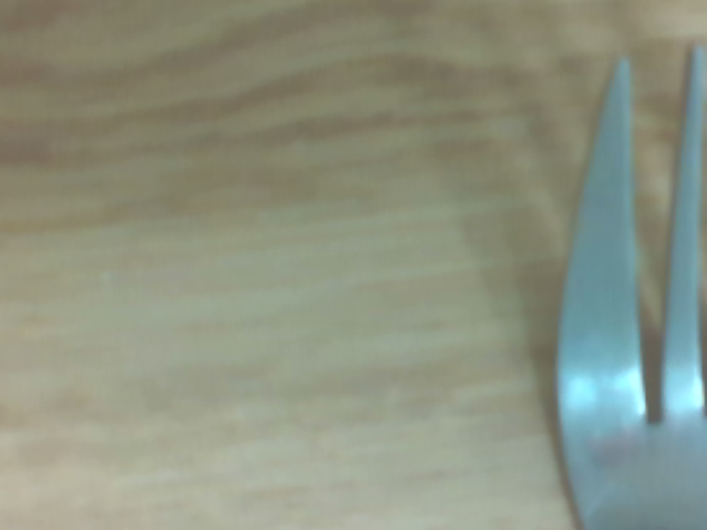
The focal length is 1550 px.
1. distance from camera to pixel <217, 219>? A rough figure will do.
~15 cm
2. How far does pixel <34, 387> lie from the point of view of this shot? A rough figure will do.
~15 cm
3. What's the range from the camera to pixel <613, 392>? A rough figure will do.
~15 cm
